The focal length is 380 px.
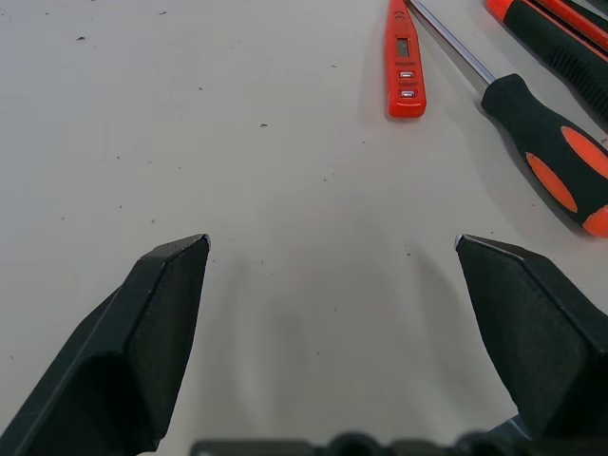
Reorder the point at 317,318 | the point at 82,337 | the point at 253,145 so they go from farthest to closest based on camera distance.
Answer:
the point at 253,145 > the point at 317,318 > the point at 82,337

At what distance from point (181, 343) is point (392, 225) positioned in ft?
0.326

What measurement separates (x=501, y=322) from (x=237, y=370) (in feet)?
0.285

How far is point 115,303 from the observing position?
0.065 meters

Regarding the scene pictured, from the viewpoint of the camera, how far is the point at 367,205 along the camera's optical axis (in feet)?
0.516

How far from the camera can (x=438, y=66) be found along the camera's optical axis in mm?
191

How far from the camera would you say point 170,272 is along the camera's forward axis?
74 millimetres

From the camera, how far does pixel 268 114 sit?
0.606ft

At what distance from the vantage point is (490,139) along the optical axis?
17.0 cm

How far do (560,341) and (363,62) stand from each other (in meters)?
0.170

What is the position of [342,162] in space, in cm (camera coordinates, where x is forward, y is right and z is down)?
(16.8, 1.7, -2.9)

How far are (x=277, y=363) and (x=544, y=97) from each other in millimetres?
173

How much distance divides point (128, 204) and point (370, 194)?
106 mm

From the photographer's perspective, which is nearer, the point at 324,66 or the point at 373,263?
the point at 373,263

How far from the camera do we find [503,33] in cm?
19.9

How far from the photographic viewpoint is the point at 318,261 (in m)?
0.146

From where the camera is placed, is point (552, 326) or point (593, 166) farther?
point (593, 166)

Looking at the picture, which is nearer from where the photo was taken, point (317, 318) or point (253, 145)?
point (317, 318)

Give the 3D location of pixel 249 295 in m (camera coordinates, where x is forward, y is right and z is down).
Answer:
(0.141, -0.020, 0.026)

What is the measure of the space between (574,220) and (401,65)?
105 mm

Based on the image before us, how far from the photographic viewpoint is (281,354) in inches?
5.15

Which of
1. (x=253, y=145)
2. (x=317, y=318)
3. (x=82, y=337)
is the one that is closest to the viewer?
(x=82, y=337)

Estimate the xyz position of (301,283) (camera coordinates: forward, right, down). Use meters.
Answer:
(0.142, -0.001, 0.021)
